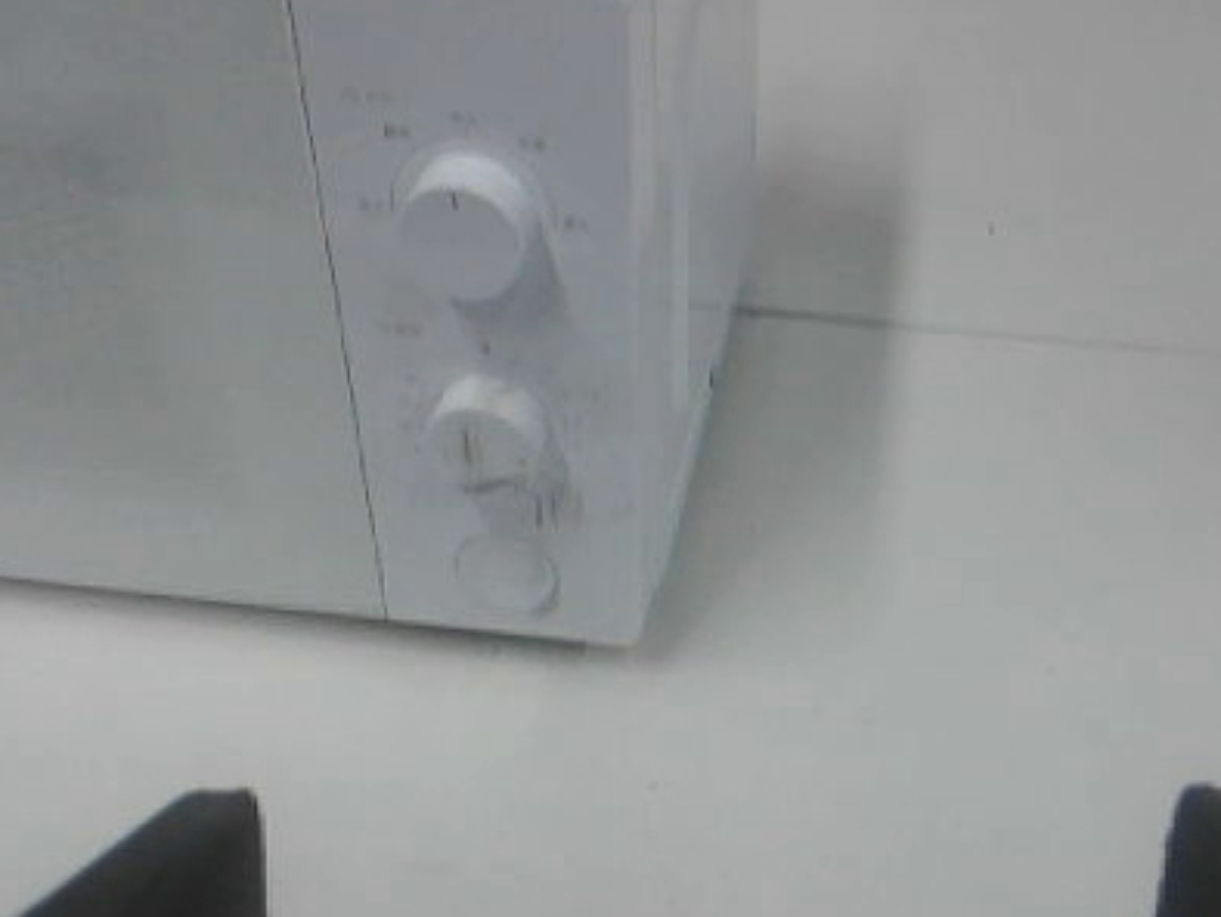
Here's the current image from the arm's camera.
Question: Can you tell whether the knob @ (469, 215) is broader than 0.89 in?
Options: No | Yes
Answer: Yes

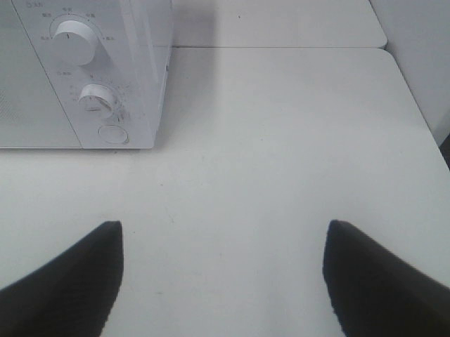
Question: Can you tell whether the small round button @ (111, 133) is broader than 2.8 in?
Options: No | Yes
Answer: No

